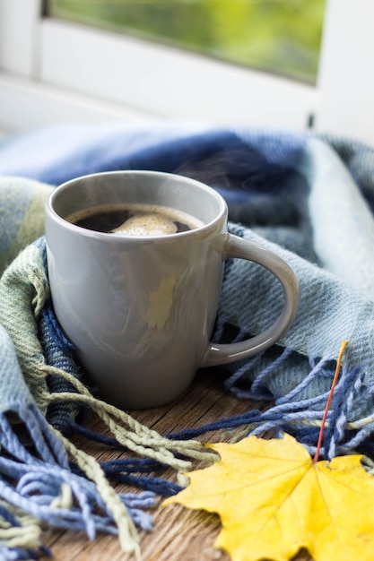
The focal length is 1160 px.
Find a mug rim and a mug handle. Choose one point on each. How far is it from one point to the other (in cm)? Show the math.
Mug rim: at (134, 237), depth ≈ 50.4 cm
Mug handle: at (282, 321), depth ≈ 54.6 cm
Gap across the image ≈ 7.7 cm
Depth gap = 54.6 - 50.4 = 4.2 cm
Total distance = √(gap across the image² + depth gap²) = √(7.7² + 4.2²) = 8.8 cm
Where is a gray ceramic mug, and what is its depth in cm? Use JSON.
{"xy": [148, 286], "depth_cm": 51.5}
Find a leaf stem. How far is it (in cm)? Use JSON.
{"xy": [329, 401], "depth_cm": 53.3}
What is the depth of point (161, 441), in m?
0.528
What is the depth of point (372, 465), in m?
0.526
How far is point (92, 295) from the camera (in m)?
0.520
